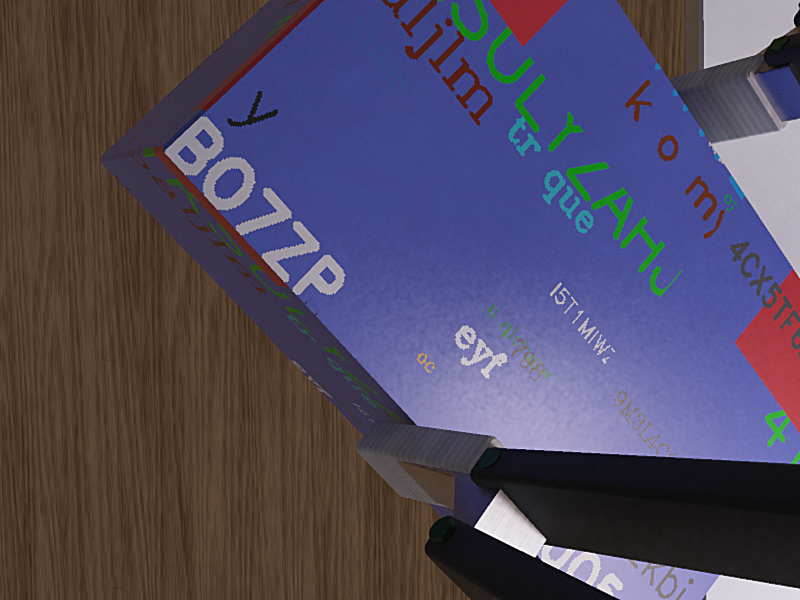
Input: Taking 0.7 m as the threshold, is point x=96, y=254 beyond it from the camera? Return JSON.
Output: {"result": true}
Input: Tell me the distance from the camera to point x=251, y=104. In m, please. Return JSON.
Output: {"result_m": 0.19}
Input: Which one's nearer, point x=472, y=166 or point x=37, y=465? Return JSON.
Output: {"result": "point x=472, y=166"}
Input: Point x=636, y=21 further away than point x=581, y=319? Return JSON.
Output: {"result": true}
Input: Distance of point x=164, y=366 from the lens in m? Return JSON.
Output: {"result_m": 1.51}
Input: Point x=472, y=166 is how far from point x=581, y=319 in m? Return JSON.
Output: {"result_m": 0.04}
